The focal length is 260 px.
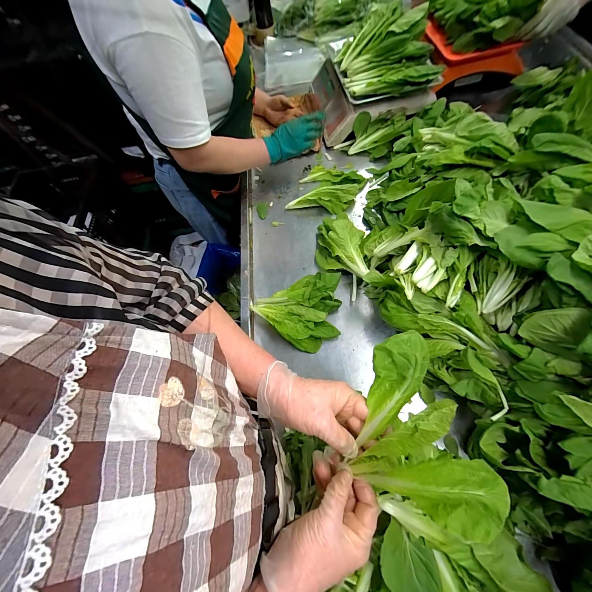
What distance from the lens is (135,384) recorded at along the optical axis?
177 millimetres

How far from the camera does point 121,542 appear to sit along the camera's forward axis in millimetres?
142

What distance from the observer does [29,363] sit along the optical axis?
0.14 metres

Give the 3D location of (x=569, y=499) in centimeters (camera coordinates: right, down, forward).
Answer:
(30.0, 22.3, 28.1)

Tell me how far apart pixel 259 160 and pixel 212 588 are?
0.76m

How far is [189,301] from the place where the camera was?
1.074ft

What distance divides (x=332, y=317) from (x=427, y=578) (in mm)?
393

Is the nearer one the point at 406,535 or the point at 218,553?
the point at 218,553

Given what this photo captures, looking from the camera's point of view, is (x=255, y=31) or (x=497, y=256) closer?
(x=497, y=256)

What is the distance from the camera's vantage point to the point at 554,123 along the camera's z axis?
40.4 cm

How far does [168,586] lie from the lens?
15.5 centimetres

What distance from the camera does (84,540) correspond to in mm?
132

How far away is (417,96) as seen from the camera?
66.8 centimetres

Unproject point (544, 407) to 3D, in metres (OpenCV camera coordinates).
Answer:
(0.290, 0.130, 0.299)

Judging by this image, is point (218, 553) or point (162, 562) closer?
point (162, 562)

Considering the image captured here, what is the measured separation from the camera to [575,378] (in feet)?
1.05

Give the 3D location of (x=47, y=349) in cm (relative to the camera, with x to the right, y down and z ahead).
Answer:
(-14.4, 3.1, 14.9)

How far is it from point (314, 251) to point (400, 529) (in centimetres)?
51.6

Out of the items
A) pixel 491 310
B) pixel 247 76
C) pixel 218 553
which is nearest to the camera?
pixel 218 553

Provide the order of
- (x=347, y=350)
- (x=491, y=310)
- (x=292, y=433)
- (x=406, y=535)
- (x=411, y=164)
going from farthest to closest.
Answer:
(x=411, y=164)
(x=347, y=350)
(x=292, y=433)
(x=491, y=310)
(x=406, y=535)

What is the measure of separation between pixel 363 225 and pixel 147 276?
1.731 ft

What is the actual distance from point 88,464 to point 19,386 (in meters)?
0.06

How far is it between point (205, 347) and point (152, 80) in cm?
51.9
